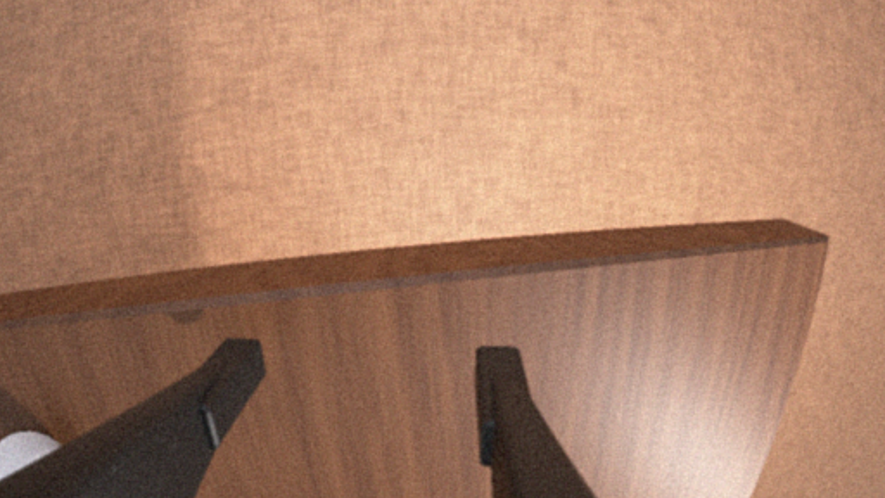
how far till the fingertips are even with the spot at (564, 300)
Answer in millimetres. 27 mm
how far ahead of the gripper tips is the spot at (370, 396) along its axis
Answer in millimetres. 15 mm
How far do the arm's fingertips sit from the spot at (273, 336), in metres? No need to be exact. 0.03 m
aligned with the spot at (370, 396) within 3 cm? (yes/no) yes
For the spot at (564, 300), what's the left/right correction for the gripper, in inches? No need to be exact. 2 in to the right
